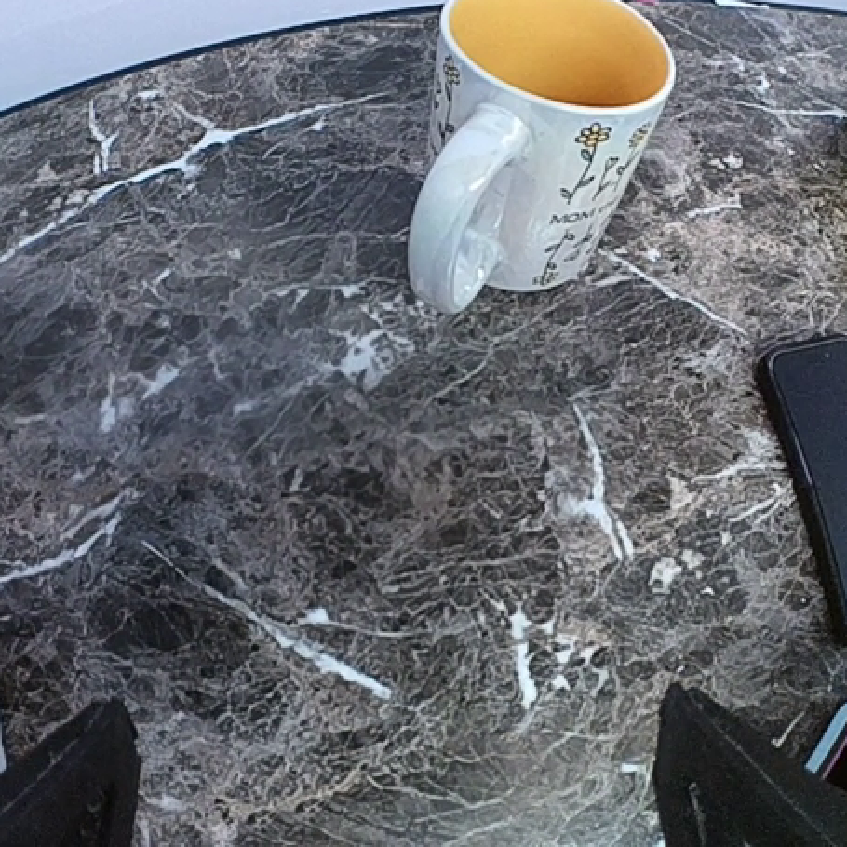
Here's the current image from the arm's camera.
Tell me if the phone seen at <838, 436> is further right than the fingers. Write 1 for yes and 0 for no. 1
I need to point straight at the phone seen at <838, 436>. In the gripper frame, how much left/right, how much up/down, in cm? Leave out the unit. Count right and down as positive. 21.6, 3.1
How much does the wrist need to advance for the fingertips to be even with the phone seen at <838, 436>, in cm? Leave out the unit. 16.4
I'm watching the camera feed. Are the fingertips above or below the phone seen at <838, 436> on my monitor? below
